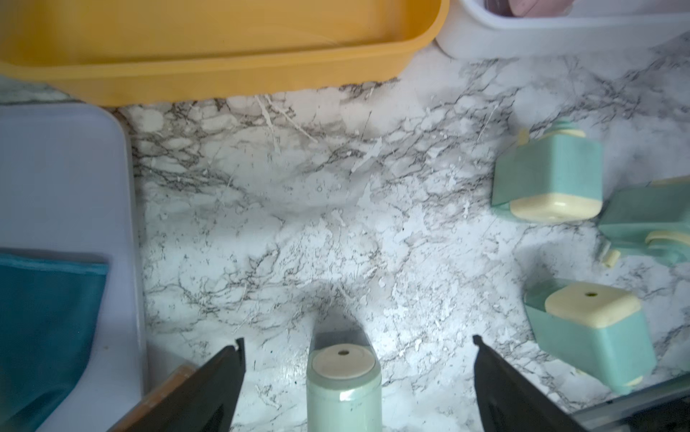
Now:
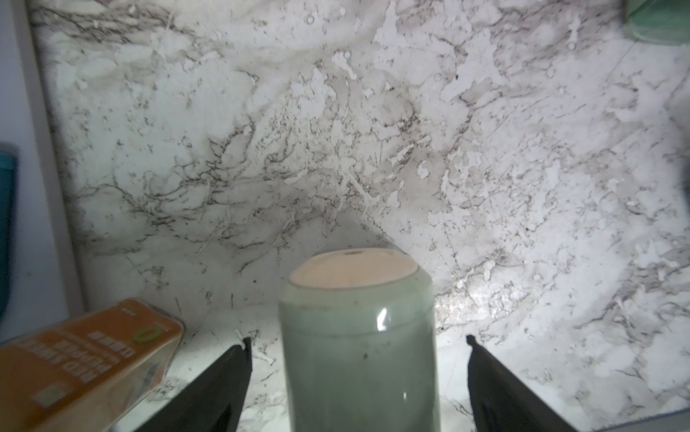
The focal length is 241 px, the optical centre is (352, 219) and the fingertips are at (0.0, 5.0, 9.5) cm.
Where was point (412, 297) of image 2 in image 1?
[373, 380]
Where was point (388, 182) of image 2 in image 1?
[361, 289]
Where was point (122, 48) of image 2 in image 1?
[195, 196]
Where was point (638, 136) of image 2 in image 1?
[498, 268]
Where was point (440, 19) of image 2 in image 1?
[395, 195]
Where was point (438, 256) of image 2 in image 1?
[388, 335]
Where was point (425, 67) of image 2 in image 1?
[385, 222]
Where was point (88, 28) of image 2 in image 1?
[173, 181]
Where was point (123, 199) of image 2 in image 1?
[184, 294]
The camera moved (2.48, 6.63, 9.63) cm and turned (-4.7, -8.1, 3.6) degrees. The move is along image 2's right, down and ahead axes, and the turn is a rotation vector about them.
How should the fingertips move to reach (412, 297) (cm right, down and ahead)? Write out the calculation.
Match in image 1: (373, 380)
Lens distortion: small, but non-square pixels can throw off triangulation
Depth by eye ≈ 10.7 cm
Right of the camera ≈ 2.7 cm
Down from the camera ≈ 3.2 cm
Offset = (right, down, depth) - fingertips = (2.7, 3.2, 10.7) - (0.0, 5.0, 9.5) = (2.7, -1.8, 1.2) cm
Between the fingers? no
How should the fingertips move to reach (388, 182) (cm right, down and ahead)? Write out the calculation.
Match in image 1: (361, 289)
Lens distortion: small, but non-square pixels can throw off triangulation
Depth by eye ≈ 15.0 cm
Right of the camera = (x - centre x) × depth / focal length = (388 - 352) × 15.0 / 241 = 2.2 cm
Down from the camera = (y - centre y) × depth / focal length = (182 - 219) × 15.0 / 241 = -2.3 cm
Offset = (right, down, depth) - fingertips = (2.2, -2.3, 15.0) - (0.0, 5.0, 9.5) = (2.2, -7.3, 5.5) cm
Between the fingers? no
